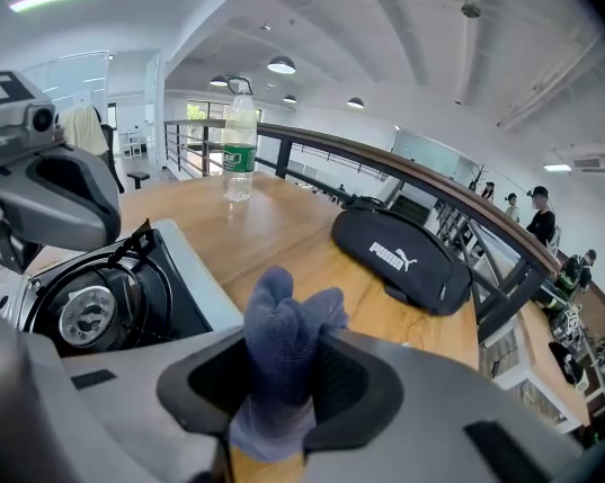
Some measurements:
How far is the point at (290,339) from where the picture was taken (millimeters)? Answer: Estimated at 78 mm.
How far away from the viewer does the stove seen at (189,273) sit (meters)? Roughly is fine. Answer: About 0.16 m.
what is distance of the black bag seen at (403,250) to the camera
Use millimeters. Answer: 323 mm or so.
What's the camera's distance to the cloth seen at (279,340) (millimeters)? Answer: I'd say 76 mm.
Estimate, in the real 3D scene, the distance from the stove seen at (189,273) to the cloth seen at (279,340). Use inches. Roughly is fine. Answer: It comes to 5 in.
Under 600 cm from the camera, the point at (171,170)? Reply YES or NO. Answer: YES
